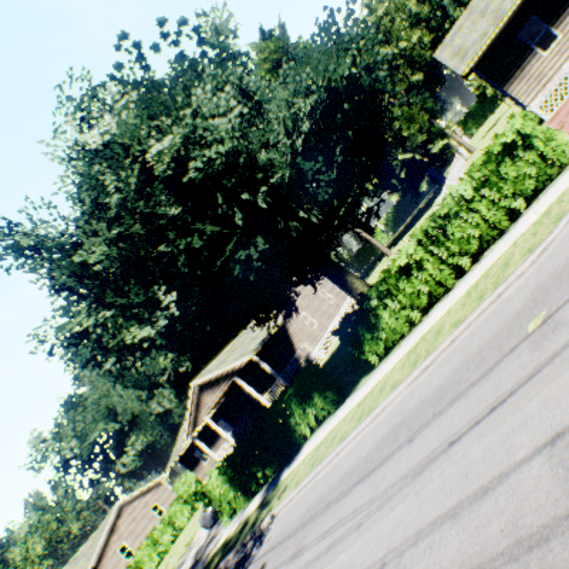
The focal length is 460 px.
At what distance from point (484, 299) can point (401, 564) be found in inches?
245

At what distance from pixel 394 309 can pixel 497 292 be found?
269 inches

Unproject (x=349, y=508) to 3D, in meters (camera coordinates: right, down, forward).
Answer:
(1.44, 4.75, 10.30)

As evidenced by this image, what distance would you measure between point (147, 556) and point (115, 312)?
116ft

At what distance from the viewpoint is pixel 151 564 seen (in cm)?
4089

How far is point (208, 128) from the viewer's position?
12.8 metres

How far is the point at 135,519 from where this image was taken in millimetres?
53235

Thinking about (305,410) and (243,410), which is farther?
(243,410)

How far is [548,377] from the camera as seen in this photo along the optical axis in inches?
253

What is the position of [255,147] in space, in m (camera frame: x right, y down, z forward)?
(-0.85, -4.15, 13.40)

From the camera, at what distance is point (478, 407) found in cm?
780

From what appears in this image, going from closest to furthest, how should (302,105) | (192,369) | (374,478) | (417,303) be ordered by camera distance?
(374,478), (302,105), (417,303), (192,369)

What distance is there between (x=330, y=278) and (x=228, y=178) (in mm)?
7165

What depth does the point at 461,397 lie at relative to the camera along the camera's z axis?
342 inches

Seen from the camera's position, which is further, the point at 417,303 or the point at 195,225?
the point at 417,303

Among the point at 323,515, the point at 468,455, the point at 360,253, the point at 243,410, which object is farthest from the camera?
the point at 360,253

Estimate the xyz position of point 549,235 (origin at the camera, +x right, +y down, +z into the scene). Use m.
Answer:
(5.94, -1.10, 9.62)

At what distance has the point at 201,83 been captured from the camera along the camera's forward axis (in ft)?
46.7

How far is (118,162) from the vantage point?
14.8m

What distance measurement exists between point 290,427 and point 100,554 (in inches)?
1587

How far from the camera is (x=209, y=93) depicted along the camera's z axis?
1294 cm

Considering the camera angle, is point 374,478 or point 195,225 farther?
point 195,225

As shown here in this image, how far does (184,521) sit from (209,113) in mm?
40781
